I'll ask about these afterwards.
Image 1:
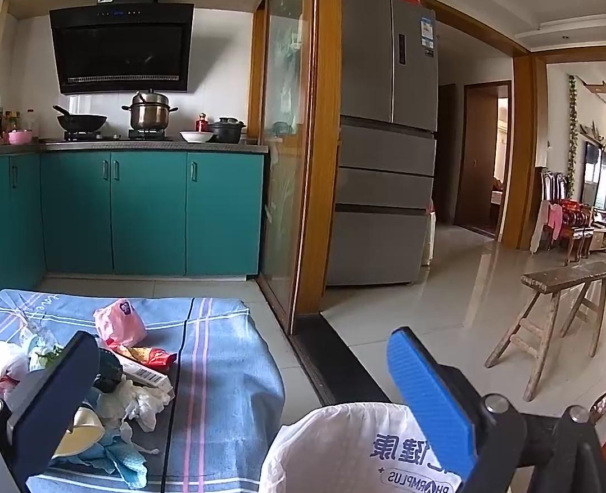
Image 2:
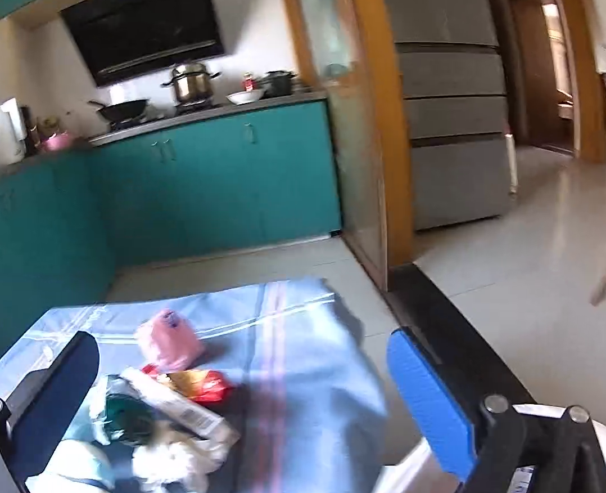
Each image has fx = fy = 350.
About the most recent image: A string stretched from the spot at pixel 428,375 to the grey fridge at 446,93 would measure 180 centimeters.
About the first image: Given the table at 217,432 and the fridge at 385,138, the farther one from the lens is the fridge.
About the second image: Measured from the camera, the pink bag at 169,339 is 36 centimeters away.
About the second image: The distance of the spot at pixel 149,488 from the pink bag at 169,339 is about 18 centimeters.
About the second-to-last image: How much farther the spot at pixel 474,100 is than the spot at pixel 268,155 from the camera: 230 centimeters.
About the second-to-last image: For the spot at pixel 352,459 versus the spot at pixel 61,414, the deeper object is the spot at pixel 352,459.
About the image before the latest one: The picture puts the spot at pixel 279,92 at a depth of 168 centimeters.
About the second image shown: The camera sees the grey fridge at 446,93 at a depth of 154 centimeters.
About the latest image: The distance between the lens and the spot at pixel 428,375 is 9 centimeters.
